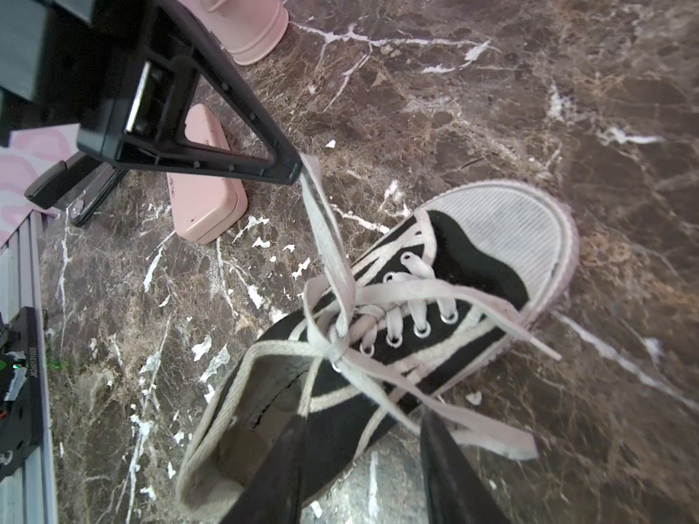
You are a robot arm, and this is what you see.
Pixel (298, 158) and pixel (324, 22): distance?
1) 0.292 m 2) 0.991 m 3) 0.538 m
1
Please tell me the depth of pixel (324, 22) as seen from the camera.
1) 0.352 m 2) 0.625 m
1
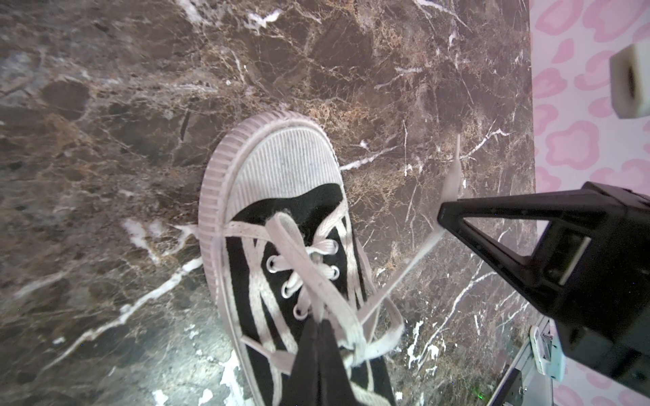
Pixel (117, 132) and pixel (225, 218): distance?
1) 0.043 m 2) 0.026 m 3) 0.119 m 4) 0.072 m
4
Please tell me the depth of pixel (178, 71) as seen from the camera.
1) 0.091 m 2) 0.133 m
2
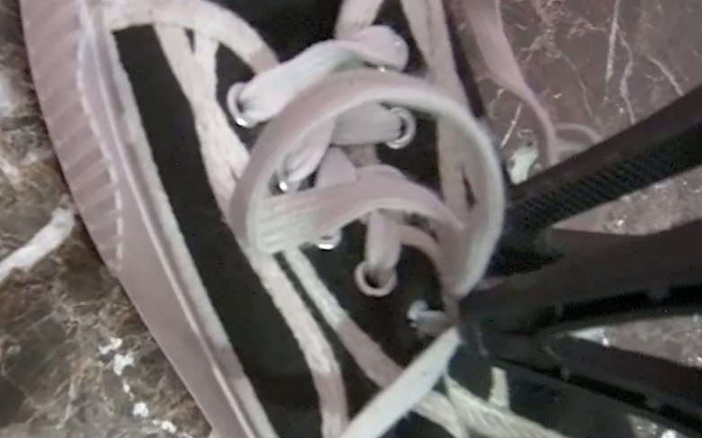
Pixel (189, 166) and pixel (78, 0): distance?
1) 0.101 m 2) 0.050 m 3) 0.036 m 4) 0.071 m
3
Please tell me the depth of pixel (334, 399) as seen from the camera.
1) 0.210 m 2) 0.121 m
2
